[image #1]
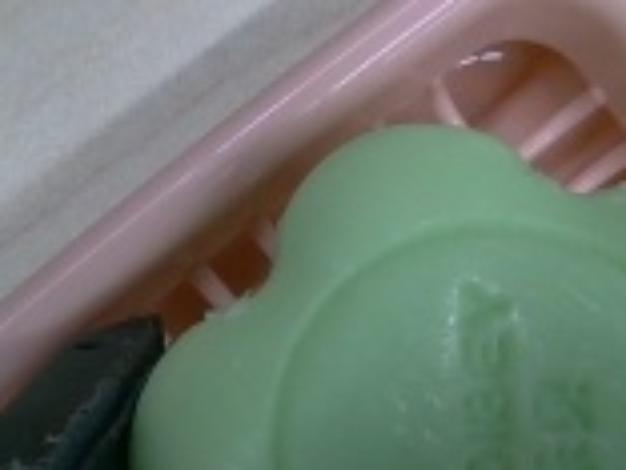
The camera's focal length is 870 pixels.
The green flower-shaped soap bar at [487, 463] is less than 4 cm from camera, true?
No.
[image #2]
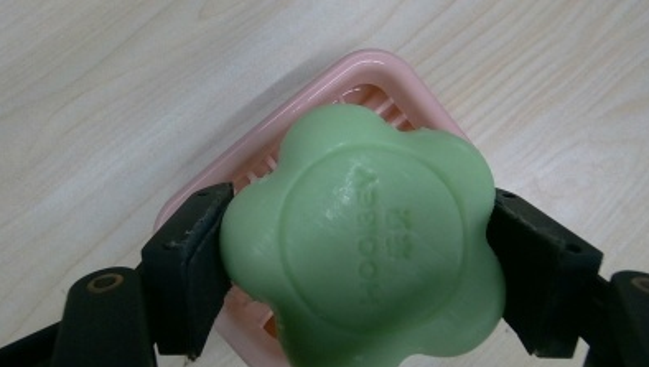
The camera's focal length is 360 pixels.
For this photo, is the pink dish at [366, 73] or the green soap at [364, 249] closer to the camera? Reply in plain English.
When the pink dish at [366, 73] and the green soap at [364, 249] are compared by distance to the camera, the closer is the green soap.
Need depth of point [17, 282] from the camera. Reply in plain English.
Point [17, 282] lies at roughly 15.2 cm from the camera.
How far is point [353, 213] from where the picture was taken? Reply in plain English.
The camera depth at point [353, 213] is 7.4 cm.
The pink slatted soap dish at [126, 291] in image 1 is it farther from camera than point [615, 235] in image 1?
Yes.
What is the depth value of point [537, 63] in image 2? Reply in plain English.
Relative to the camera, point [537, 63] in image 2 sits at a depth of 18.4 cm.
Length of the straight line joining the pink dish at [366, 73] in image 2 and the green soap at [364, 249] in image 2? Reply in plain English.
The distance from the pink dish at [366, 73] in image 2 to the green soap at [364, 249] in image 2 is 9.1 cm.
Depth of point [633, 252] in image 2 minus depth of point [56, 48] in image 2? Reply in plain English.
Behind point [56, 48] in image 2, at a greater camera distance, sits point [633, 252] in image 2, by 3.2 cm.
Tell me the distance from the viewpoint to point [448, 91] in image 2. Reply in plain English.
In camera coordinates, point [448, 91] in image 2 has a depth of 17.7 cm.
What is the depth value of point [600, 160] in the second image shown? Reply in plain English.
Point [600, 160] in the second image shown has a depth from the camera of 18.7 cm.
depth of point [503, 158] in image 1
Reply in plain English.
In camera coordinates, point [503, 158] in image 1 has a depth of 8.0 cm.
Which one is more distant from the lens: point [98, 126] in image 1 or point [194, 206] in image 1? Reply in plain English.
Between point [98, 126] in image 1 and point [194, 206] in image 1, the object deeper in the scene is point [98, 126] in image 1.
